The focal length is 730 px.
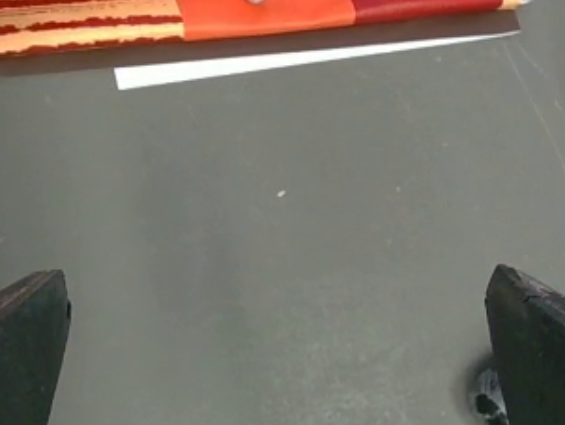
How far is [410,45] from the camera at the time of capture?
396 mm

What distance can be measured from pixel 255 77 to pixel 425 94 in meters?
0.095

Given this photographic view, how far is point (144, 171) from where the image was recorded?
0.337 m

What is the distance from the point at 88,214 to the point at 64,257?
22mm

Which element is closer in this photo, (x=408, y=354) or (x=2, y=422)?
(x=2, y=422)

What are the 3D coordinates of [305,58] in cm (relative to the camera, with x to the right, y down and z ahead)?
(1.2, -7.9, 37.4)

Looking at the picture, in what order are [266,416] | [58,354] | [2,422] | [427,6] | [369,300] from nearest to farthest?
1. [2,422]
2. [58,354]
3. [266,416]
4. [369,300]
5. [427,6]

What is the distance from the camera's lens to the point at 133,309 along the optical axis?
1.060ft

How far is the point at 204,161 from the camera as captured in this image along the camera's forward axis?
34.7 cm

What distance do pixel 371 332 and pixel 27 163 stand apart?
0.179 meters

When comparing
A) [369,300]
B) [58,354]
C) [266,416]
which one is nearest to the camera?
[58,354]

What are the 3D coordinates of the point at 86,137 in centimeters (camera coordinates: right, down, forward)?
(-8.9, -3.4, 33.1)

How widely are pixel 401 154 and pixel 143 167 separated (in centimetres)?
13.4

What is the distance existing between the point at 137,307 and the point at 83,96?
0.100 m

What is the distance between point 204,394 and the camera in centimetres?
32.6

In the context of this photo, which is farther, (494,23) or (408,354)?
(494,23)

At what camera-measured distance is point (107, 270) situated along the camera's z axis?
1.059ft

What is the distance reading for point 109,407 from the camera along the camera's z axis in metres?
0.312

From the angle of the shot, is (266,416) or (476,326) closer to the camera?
(266,416)

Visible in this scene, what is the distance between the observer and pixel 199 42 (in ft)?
1.171

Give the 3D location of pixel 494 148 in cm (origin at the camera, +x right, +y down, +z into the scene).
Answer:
(11.6, -3.5, 40.1)

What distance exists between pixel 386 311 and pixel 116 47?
0.182 m

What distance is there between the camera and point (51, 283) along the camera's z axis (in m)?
0.143
